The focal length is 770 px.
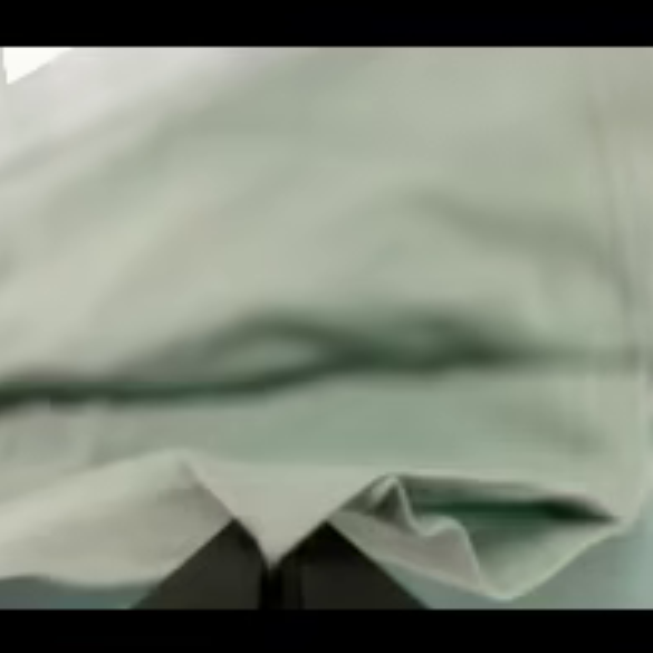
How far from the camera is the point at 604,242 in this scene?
0.882ft

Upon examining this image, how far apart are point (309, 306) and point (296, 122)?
0.259 feet

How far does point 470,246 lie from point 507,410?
61 millimetres

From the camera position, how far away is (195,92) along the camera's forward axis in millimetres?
356

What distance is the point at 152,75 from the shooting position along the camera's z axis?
0.370 metres

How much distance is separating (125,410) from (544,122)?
225 millimetres

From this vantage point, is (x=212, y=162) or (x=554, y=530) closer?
(x=554, y=530)

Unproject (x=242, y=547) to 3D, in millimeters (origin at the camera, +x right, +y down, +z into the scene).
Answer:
(-17, 46, 156)

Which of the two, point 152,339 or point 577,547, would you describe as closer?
point 577,547

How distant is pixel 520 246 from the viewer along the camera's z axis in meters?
0.281

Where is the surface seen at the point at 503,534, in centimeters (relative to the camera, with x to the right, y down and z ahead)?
(6.4, 7.6, 28.1)

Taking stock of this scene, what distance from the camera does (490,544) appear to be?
283 millimetres

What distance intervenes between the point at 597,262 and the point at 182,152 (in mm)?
192

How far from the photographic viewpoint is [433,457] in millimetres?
290

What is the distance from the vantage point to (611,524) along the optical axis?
26.2 cm

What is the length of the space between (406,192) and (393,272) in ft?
0.102

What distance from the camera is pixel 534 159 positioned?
0.916 ft

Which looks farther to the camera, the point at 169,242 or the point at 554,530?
the point at 169,242

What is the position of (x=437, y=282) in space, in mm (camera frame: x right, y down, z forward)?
(41, -16, 292)

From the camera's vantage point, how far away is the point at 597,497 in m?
0.263
